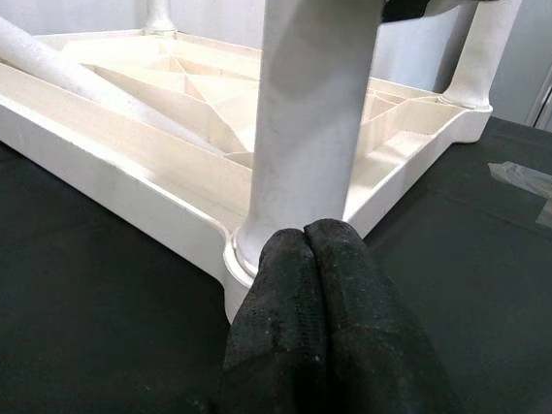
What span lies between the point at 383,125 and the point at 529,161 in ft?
0.554

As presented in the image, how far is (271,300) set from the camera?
0.065m

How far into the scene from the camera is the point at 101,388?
15.1 cm

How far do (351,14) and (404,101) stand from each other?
0.302 metres

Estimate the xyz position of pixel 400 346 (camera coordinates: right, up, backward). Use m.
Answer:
(0.018, -0.020, -0.057)

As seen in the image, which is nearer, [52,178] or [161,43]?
[52,178]

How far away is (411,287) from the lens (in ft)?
0.718

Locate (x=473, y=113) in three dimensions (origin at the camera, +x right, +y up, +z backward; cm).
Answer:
(19.5, 9.2, -38.0)

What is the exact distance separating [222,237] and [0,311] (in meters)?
0.105

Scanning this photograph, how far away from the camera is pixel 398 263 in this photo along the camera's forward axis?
0.774ft

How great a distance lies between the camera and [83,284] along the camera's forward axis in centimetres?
19.1

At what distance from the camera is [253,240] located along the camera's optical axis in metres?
0.148

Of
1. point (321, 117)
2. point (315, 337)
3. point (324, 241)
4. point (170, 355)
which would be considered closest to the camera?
point (315, 337)

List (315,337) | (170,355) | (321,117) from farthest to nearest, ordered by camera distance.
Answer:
(170,355) > (321,117) > (315,337)

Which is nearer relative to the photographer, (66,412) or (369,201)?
(66,412)

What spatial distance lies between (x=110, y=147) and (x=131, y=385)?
0.170 m

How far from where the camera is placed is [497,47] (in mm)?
357

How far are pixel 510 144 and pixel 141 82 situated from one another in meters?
0.387

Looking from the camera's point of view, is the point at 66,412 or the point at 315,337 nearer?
the point at 315,337

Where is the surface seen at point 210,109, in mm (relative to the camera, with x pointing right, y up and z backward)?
(-47, 71, -284)

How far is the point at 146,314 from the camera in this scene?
179mm

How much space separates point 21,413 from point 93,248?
0.087 metres

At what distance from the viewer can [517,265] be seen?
0.808ft
